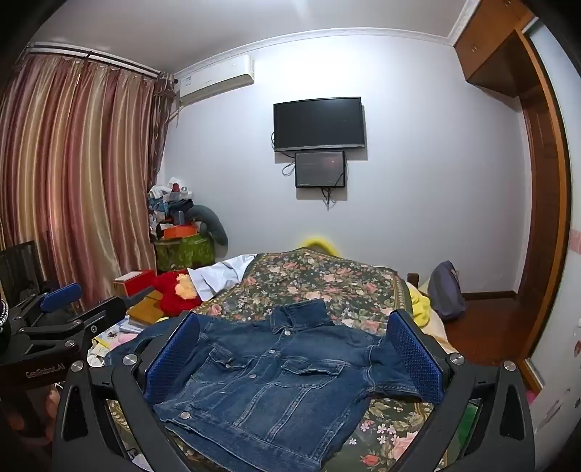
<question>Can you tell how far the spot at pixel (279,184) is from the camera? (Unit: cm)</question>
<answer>About 184.9 cm.</answer>
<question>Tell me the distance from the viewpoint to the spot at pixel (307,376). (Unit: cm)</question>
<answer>About 40.5 cm.</answer>
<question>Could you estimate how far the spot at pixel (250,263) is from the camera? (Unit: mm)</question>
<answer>About 1141 mm from the camera.</answer>
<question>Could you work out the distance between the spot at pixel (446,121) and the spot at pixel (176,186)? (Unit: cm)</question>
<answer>Approximately 247.8 cm.</answer>
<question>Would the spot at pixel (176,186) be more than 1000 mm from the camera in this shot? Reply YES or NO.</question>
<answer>YES</answer>
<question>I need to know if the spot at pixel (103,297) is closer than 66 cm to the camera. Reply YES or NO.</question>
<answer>NO</answer>
